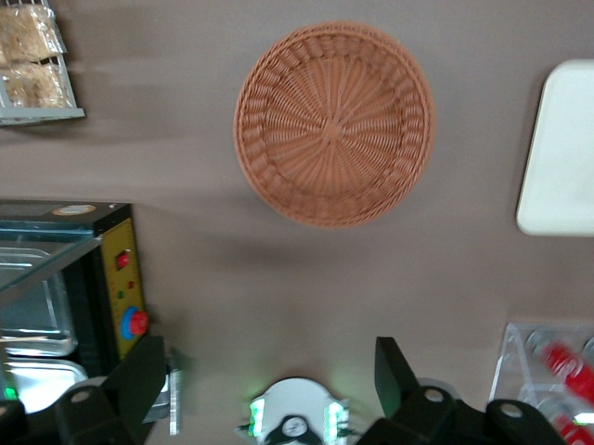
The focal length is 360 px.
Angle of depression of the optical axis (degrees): 72
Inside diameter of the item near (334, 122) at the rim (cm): 27.5
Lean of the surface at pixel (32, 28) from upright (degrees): 77
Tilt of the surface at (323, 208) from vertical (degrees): 42
